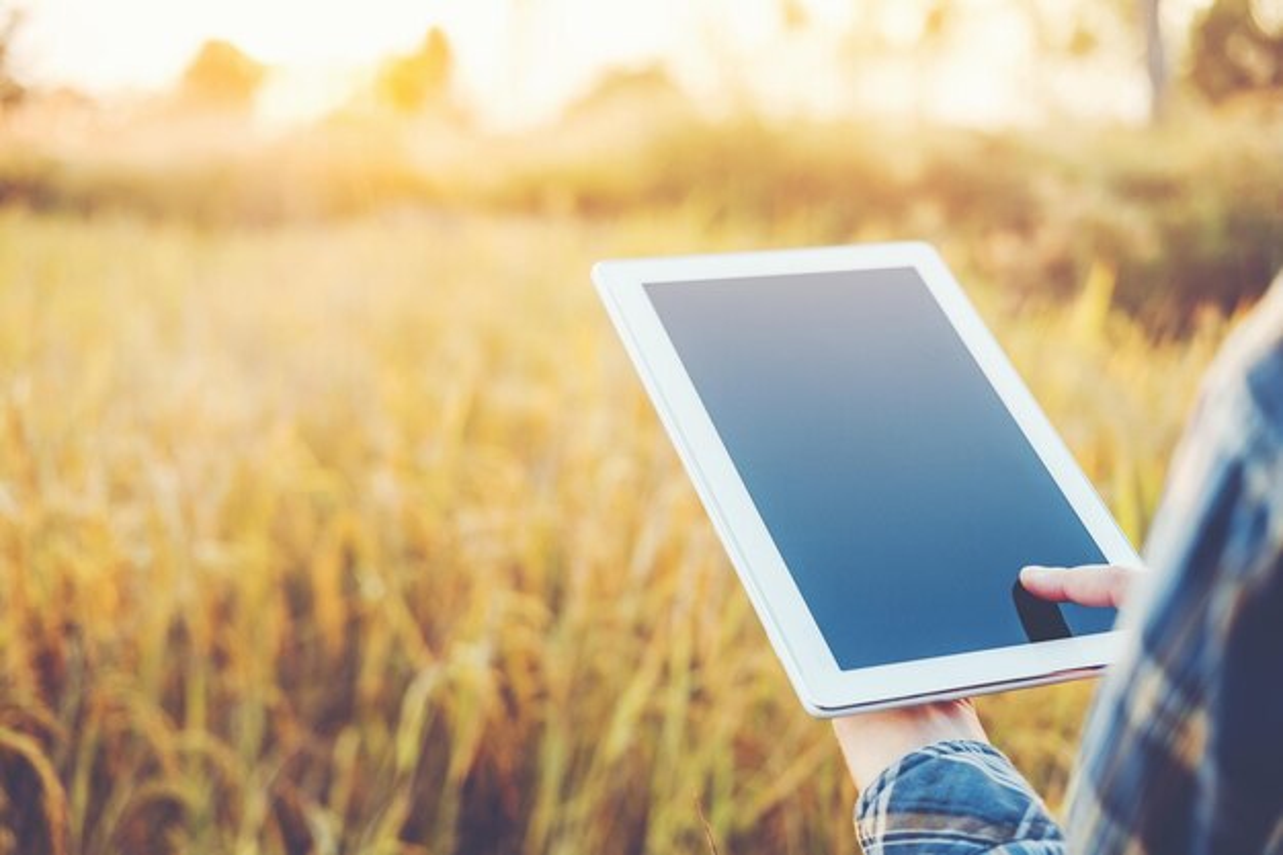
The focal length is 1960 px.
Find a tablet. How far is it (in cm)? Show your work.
Location: (867, 470)
Edge pixels: (687, 257), (1052, 679)
Apparent size = sqrt((1052 - 687)**2 + (679 - 257)**2) = 558 px
True size ~ 25.3 cm
Distance = focal length * true size / apparent size = 1960 * 25.3 / 558 = 88.9 cm
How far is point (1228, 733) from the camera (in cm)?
56.4
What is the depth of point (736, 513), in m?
0.845
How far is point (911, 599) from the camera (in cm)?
84.2
